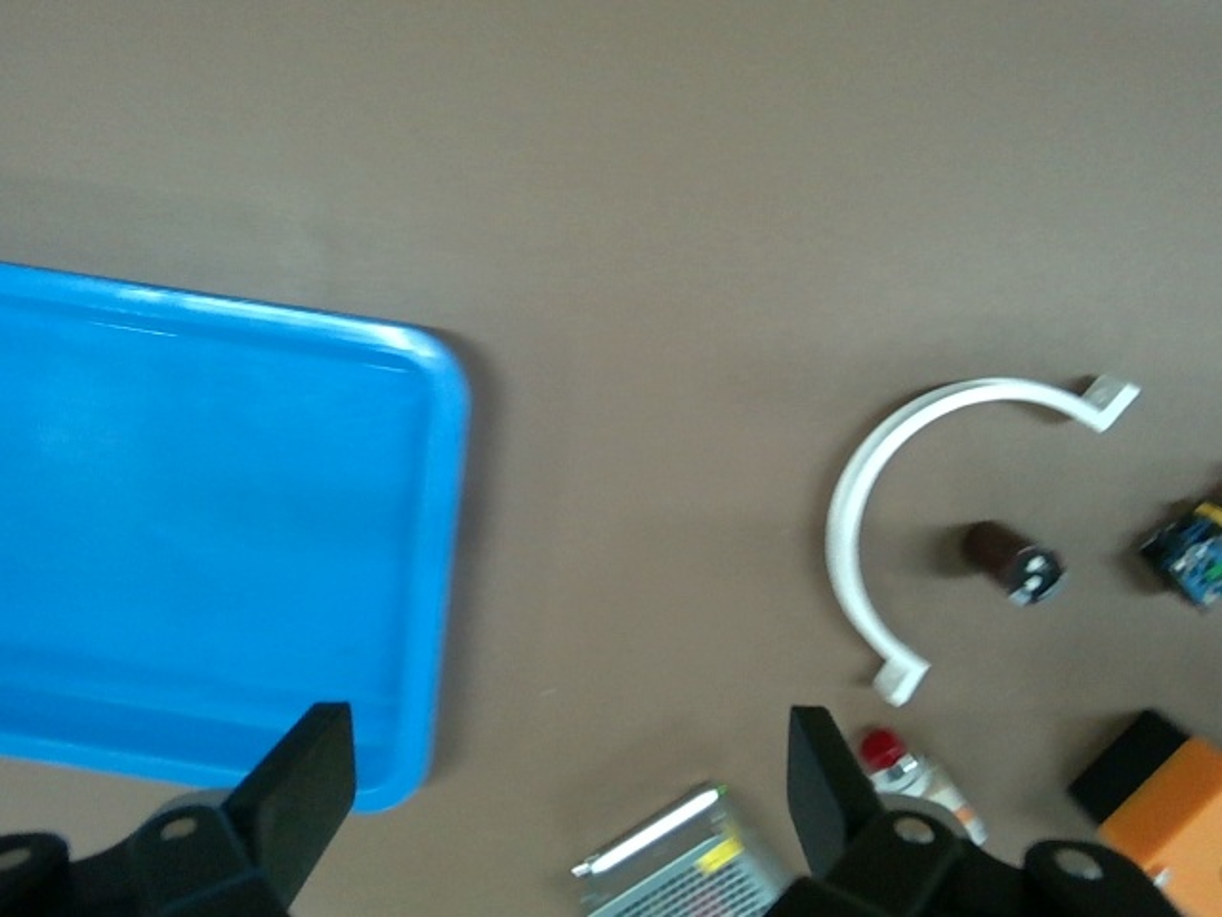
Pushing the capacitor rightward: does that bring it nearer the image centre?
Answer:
no
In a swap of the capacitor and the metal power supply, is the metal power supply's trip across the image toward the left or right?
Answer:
right
